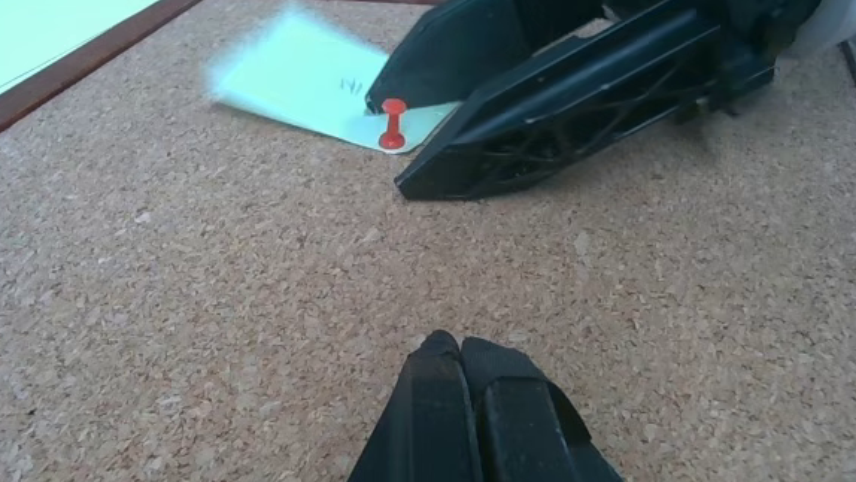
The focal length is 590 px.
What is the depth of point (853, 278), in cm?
12.2
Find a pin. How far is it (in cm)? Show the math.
Location: (394, 121)
Edges: (391, 150), (393, 99)
Apparent size = √((393 − 391)² + (150 − 99)²) = 51 px
Actual size ≈ 1.4 cm
Distance = focal length × actual size / apparent size = 590 × 1.4 / 51 = 16.2 cm
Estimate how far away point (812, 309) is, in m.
0.12
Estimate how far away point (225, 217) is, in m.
0.15
